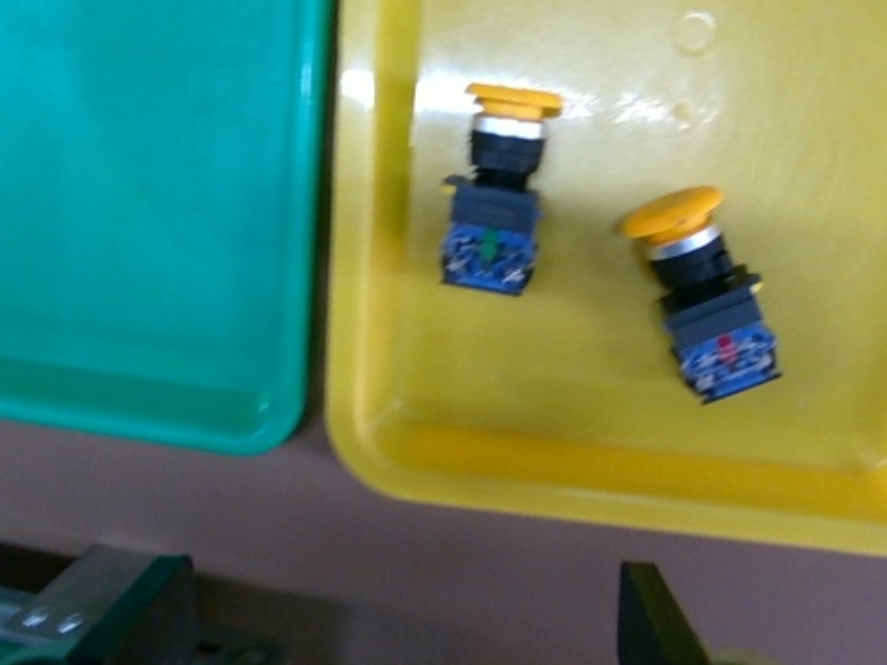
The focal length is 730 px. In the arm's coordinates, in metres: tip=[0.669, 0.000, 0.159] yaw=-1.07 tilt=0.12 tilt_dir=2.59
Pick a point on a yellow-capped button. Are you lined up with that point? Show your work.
Yellow-capped button: pixel (678, 214)
Spot straight below the gripper: (471, 387)
Gap right in the picture ≈ 0.080 m
Gap up in the picture ≈ 0.076 m
Picture right, in the arm's axes = (cos(yaw), sin(yaw)) = (cos(-1.07), sin(-1.07)) = (0.480, -0.877)
Picture up, in the arm's axes = (-sin(yaw), cos(yaw)) = (0.877, 0.480)
Move = gap right × picture right + gap up × picture up = 0.080 × (0.480, -0.877) + 0.076 × (0.877, 0.480) = (0.105, -0.034) m
New position = tip + move = (0.669, 0.000) + (0.105, -0.034) = (0.774, -0.034) m
Length of the move = √(0.105² + (-0.034)²) = 0.110 m
Lined up (within 0.02 m)? 0.110 ≥ 0.02, so no
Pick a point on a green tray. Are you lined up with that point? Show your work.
Green tray: pixel (92, 42)
Spot straight below the gripper: (471, 387)
Gap right in the picture ≈ -0.160 m
Gap up in the picture ≈ 0.150 m
Picture right, in the arm's axes = (cos(yaw), sin(yaw)) = (cos(-1.07), sin(-1.07)) = (0.480, -0.877)
Picture up, in the arm's axes = (-sin(yaw), cos(yaw)) = (0.877, 0.480)
Move = gap right × picture right + gap up × picture up = -0.160 × (0.480, -0.877) + 0.150 × (0.877, 0.480) = (0.055, 0.212) m
New position = tip + move = (0.669, 0.000) + (0.055, 0.212) = (0.724, 0.212) m
Length of the move = √(0.055² + 0.212²) = 0.219 m
Lined up (within 0.02 m)? 0.219 ≥ 0.02, so no
